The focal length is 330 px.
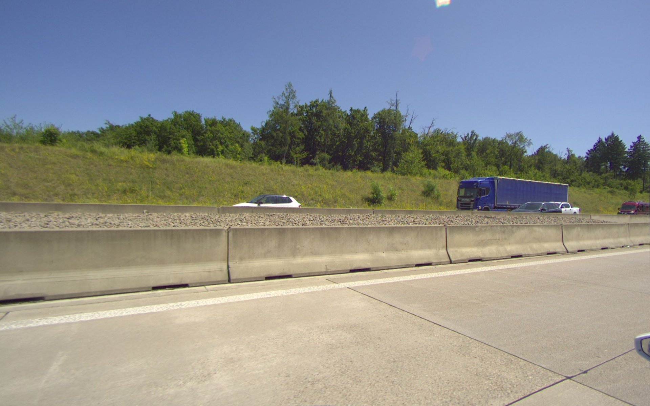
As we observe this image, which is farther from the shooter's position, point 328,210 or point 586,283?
point 328,210

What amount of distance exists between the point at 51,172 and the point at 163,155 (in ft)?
29.6

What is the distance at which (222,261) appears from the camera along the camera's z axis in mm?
6393

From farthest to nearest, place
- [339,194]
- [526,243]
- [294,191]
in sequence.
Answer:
1. [339,194]
2. [294,191]
3. [526,243]

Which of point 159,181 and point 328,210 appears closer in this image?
point 328,210

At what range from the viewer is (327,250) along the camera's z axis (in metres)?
7.54

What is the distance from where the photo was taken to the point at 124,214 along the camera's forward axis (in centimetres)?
768

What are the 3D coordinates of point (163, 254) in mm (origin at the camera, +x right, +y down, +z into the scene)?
(-2900, 831, 5884)

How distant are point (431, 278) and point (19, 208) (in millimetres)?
8976

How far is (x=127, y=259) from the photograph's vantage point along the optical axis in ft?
18.4

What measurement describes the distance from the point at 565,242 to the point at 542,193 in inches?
1141

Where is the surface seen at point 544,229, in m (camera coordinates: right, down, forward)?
(7.72, 0.83, 11.86)

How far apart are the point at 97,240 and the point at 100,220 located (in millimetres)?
1415

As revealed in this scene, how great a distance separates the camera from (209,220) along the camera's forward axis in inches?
298

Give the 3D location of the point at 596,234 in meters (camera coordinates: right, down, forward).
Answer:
(11.21, 1.17, 13.89)

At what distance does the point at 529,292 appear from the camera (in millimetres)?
5824

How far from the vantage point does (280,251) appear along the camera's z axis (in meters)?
6.98

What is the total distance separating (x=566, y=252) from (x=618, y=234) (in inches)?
255

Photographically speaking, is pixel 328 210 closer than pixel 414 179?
Yes

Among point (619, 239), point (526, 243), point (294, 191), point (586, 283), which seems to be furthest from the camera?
point (294, 191)

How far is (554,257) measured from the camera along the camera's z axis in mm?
9849

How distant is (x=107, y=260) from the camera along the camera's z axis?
549 cm

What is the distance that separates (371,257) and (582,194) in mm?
84986
